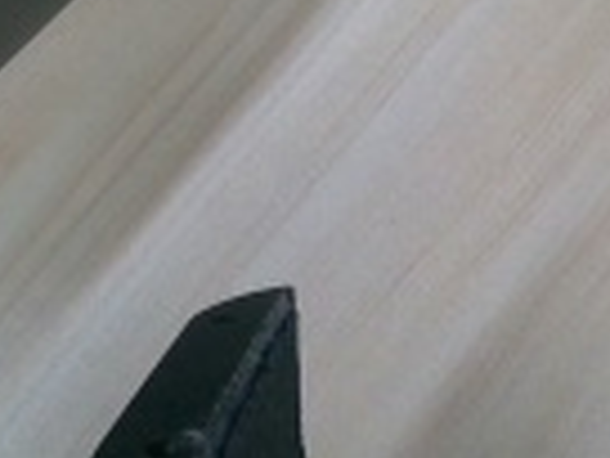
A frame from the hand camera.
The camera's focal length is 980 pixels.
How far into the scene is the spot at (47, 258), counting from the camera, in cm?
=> 18.9 centimeters from the camera.
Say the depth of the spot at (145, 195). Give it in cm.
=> 19.4 centimeters.
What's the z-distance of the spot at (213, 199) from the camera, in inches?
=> Close to 7.6 inches.
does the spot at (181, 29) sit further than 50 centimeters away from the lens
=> No.
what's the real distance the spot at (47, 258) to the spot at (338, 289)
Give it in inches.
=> 2.1 inches or so.
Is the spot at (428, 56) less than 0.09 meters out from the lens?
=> No.
